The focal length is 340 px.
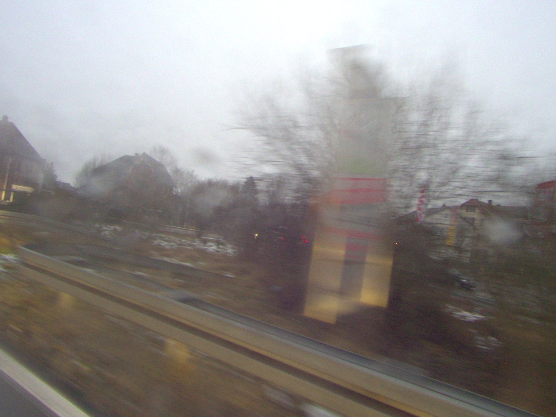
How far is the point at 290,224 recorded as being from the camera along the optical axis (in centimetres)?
642

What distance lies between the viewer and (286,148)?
790 centimetres

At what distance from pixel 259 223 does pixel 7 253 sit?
5686 mm

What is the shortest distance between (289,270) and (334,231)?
10.8 ft

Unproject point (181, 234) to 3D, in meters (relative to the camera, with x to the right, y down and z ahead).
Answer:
(-7.53, 1.93, 26.93)

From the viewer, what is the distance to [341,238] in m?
2.88

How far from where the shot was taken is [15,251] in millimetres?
7992

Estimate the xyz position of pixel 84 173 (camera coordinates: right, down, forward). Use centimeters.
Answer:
(-2169, -377, 3925)

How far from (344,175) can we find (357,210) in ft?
2.62

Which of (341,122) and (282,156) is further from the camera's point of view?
(282,156)

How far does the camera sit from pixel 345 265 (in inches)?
118

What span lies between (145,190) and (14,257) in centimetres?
1752

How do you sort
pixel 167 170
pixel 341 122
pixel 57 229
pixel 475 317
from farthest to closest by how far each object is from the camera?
pixel 167 170
pixel 475 317
pixel 57 229
pixel 341 122

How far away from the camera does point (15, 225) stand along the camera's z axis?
29.1ft

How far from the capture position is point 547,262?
2.68 m

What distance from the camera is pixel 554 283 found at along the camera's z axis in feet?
9.49

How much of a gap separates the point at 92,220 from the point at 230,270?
860 cm

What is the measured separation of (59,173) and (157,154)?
9.46 m

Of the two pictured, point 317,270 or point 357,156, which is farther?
point 317,270

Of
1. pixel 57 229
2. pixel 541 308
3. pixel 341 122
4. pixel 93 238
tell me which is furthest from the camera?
pixel 93 238

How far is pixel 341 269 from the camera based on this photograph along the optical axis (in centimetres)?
311

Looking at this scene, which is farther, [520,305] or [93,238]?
[93,238]

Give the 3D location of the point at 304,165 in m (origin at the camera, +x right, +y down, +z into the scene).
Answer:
(0.57, -0.88, 7.24)
